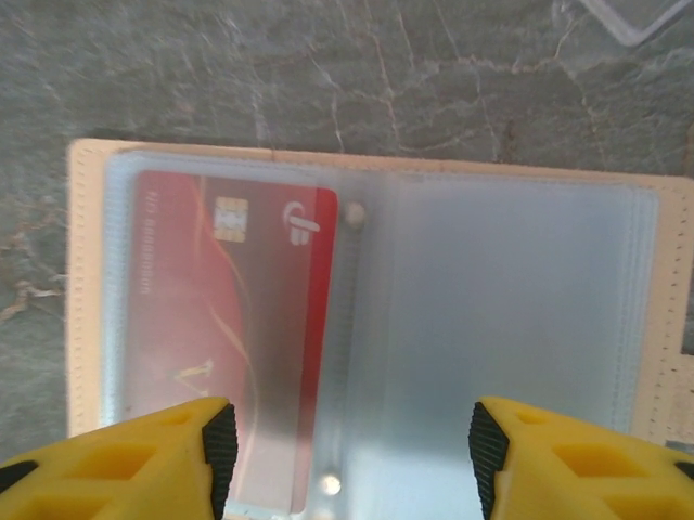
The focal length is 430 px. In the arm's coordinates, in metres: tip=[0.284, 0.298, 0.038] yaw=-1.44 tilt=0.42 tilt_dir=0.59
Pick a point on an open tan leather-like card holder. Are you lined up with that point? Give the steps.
Open tan leather-like card holder: at (87, 271)
Going straight down, the gripper lands at: (363, 393)
Error right in the image ≈ -0.082 m
Error up in the image ≈ 0.029 m
Image right, in the arm's axes = (cos(yaw), sin(yaw)) = (cos(-1.44), sin(-1.44)) = (0.130, -0.991)
Image up, in the arm's axes = (-sin(yaw), cos(yaw)) = (0.991, 0.130)
Move = error right × image right + error up × image up = -0.082 × (0.130, -0.991) + 0.029 × (0.991, 0.130) = (0.018, 0.085) m
Target = tip + move = (0.284, 0.298) + (0.018, 0.085) = (0.302, 0.383) m
Distance to move = √(0.018² + 0.085²) = 0.087 m
Lined up (within 0.02 m)? 0.087 ≥ 0.02, so no
